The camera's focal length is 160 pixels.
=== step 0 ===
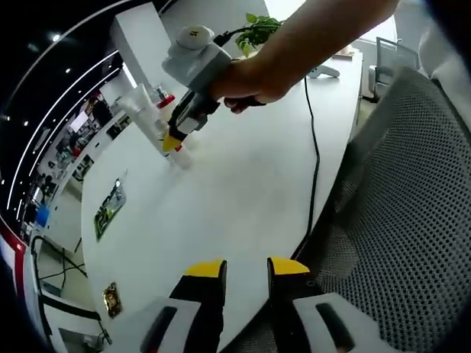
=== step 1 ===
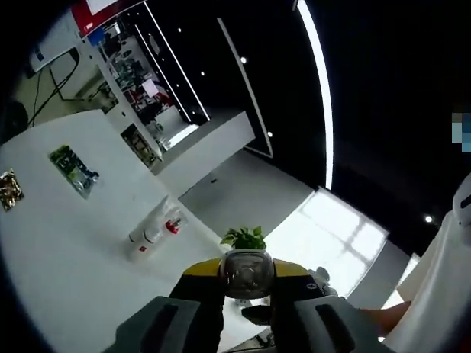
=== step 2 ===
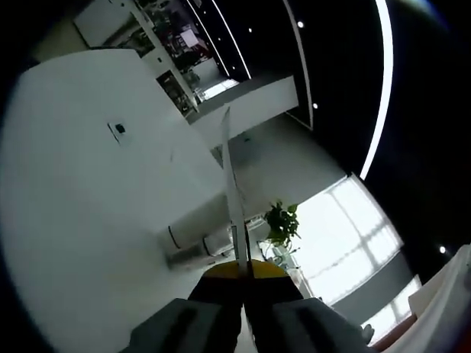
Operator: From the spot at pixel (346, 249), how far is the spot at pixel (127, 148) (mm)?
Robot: 2735 mm
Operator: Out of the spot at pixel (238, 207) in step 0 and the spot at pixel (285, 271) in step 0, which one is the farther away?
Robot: the spot at pixel (238, 207) in step 0
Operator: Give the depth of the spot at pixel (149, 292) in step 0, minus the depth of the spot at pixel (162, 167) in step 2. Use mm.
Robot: -217 mm
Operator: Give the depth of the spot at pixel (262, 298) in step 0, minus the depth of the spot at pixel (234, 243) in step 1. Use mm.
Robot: -1061 mm
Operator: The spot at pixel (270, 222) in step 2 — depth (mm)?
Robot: 1090 mm
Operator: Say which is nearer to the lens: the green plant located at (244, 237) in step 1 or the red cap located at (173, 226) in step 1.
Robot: the red cap
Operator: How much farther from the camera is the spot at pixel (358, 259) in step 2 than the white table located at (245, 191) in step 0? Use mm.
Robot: 1448 mm
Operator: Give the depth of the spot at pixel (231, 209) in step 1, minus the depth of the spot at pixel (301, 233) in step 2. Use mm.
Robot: 940 mm
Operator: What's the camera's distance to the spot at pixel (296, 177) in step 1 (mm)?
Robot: 3235 mm
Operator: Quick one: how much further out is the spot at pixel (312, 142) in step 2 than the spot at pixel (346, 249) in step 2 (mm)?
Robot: 1207 mm
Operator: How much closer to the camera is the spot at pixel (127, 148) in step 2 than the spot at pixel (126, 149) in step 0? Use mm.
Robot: 288 mm
